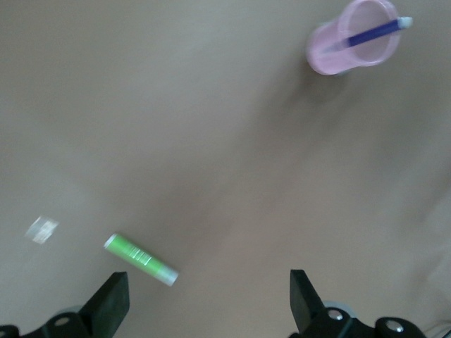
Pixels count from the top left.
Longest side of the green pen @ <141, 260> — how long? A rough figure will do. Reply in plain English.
It measures roughly 5 inches.

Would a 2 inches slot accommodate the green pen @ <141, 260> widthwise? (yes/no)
yes

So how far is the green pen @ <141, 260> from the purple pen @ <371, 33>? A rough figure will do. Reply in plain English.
That's roughly 19 inches.

